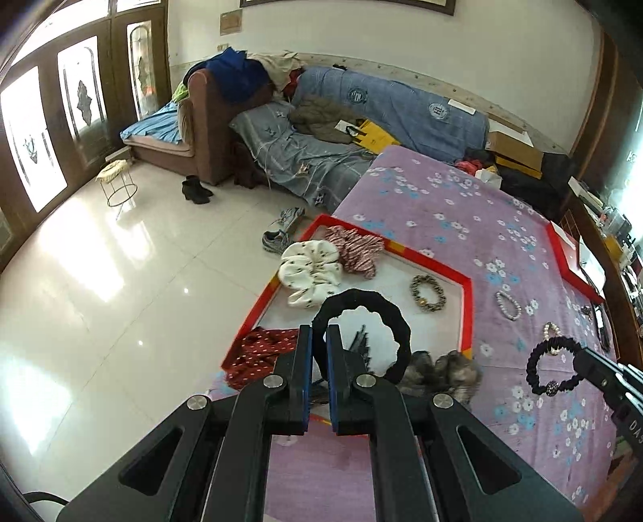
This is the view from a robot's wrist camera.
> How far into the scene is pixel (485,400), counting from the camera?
244 mm
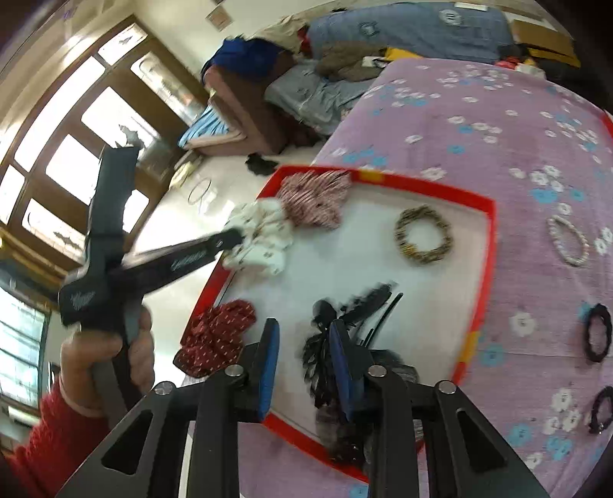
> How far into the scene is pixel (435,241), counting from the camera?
195 mm
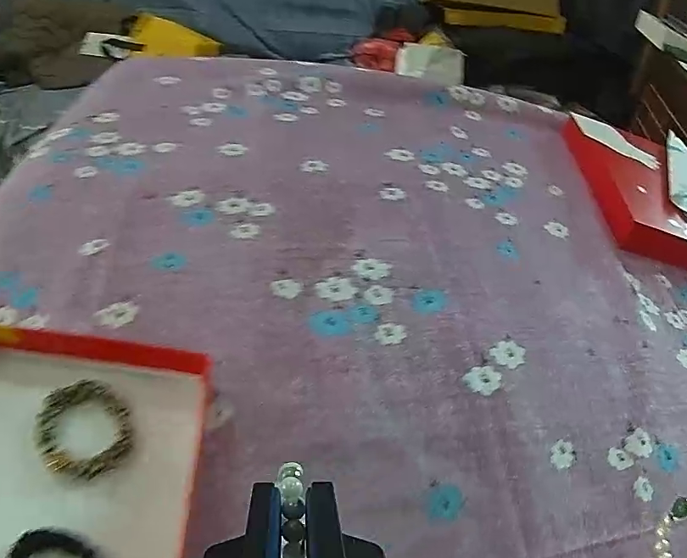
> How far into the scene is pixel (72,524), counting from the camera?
217 mm
